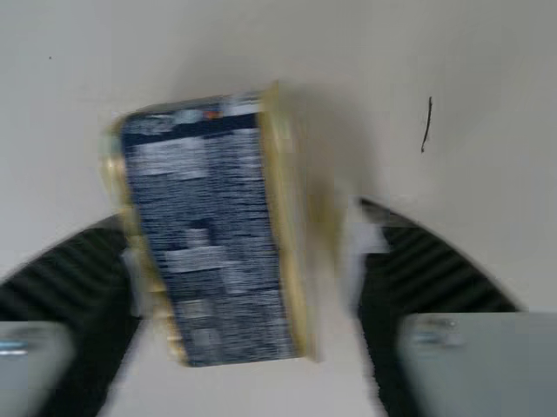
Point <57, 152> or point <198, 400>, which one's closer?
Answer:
point <57, 152>
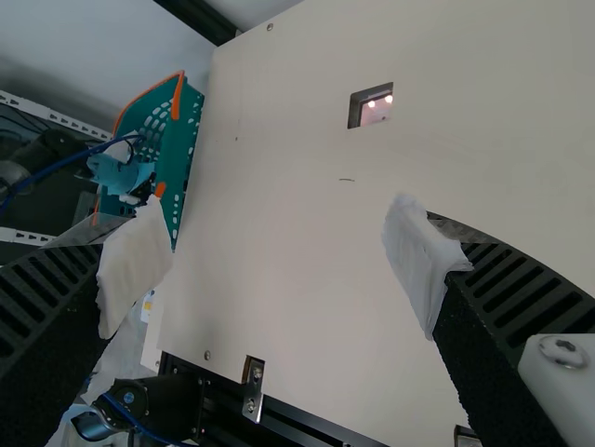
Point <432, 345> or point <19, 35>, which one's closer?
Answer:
point <432, 345>
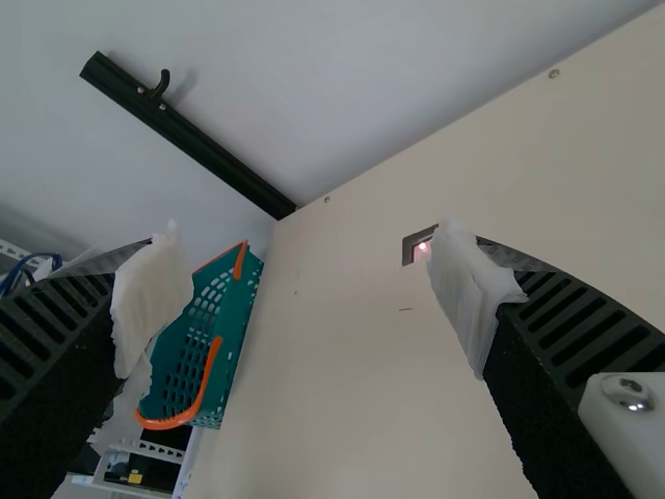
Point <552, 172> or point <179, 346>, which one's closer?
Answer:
point <552, 172>
